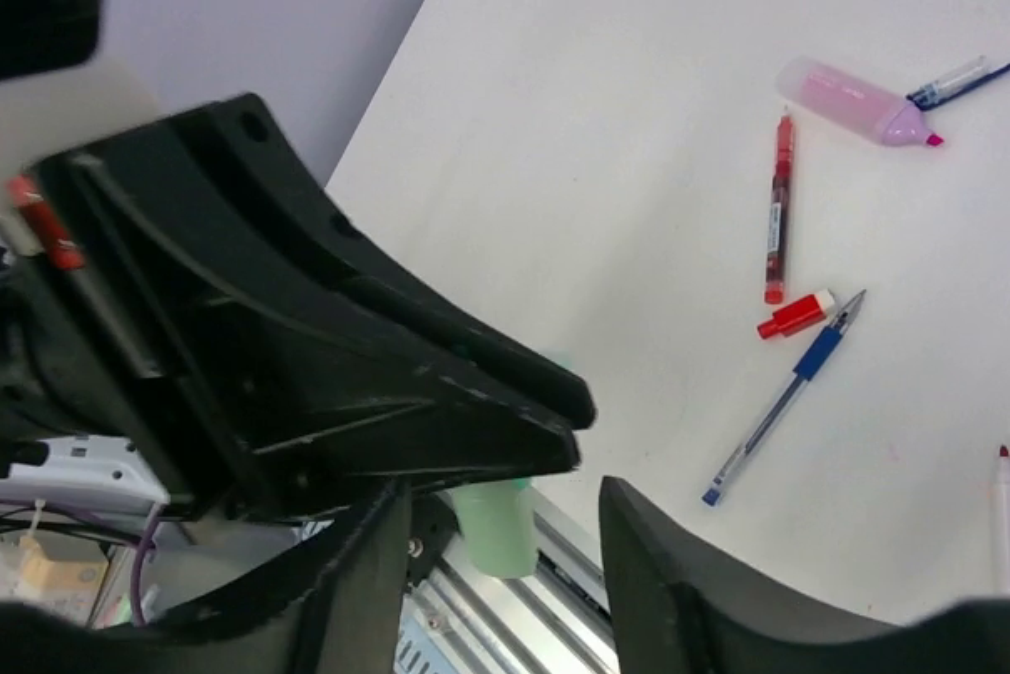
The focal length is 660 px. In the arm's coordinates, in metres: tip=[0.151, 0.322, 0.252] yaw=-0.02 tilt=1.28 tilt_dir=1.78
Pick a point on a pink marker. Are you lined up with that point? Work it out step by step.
Pink marker: pixel (875, 112)
Where the gripper would land if lowered vertically: (801, 568)
Offset right in the image ≈ 0.076 m
Offset up in the image ≈ 0.232 m
Image right, in the arm's axes = (cos(yaw), sin(yaw)) = (cos(-0.02), sin(-0.02)) = (1.000, -0.020)
Image up, in the arm's axes = (-sin(yaw), cos(yaw)) = (0.020, 1.000)
Move = offset right × image right + offset up × image up = 0.076 × (1.000, -0.020) + 0.232 × (0.020, 1.000) = (0.081, 0.230) m
New position = tip + move = (0.151, 0.322) + (0.081, 0.230) = (0.232, 0.552) m
Distance to move = √(0.081² + 0.230²) = 0.244 m
Lined up (within 0.02 m)? 0.244 ≥ 0.02, so no
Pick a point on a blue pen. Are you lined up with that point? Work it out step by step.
Blue pen: pixel (818, 352)
Where the gripper would land if lowered vertically: (801, 568)
Offset right in the image ≈ 0.027 m
Offset up in the image ≈ 0.109 m
Image right, in the arm's axes = (cos(yaw), sin(yaw)) = (cos(-0.02), sin(-0.02)) = (1.000, -0.020)
Image up, in the arm's axes = (-sin(yaw), cos(yaw)) = (0.020, 1.000)
Move = offset right × image right + offset up × image up = 0.027 × (1.000, -0.020) + 0.109 × (0.020, 1.000) = (0.029, 0.108) m
New position = tip + move = (0.151, 0.322) + (0.029, 0.108) = (0.180, 0.430) m
Distance to move = √(0.029² + 0.108²) = 0.112 m
Lined up (within 0.02 m)? 0.112 ≥ 0.02, so no
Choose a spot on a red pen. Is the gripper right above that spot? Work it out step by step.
Red pen: pixel (785, 132)
Where the gripper would land if lowered vertically: (801, 568)
Offset right in the image ≈ 0.030 m (measured parallel to the ground, though from here the point appears left of the landing spot)
Offset up in the image ≈ 0.247 m
Image right, in the arm's axes = (cos(yaw), sin(yaw)) = (cos(-0.02), sin(-0.02)) = (1.000, -0.020)
Image up, in the arm's axes = (-sin(yaw), cos(yaw)) = (0.020, 1.000)
Move = offset right × image right + offset up × image up = 0.030 × (1.000, -0.020) + 0.247 × (0.020, 1.000) = (0.035, 0.246) m
New position = tip + move = (0.151, 0.322) + (0.035, 0.246) = (0.186, 0.568) m
Distance to move = √(0.035² + 0.246²) = 0.248 m
Lined up (within 0.02 m)? 0.248 ≥ 0.02, so no
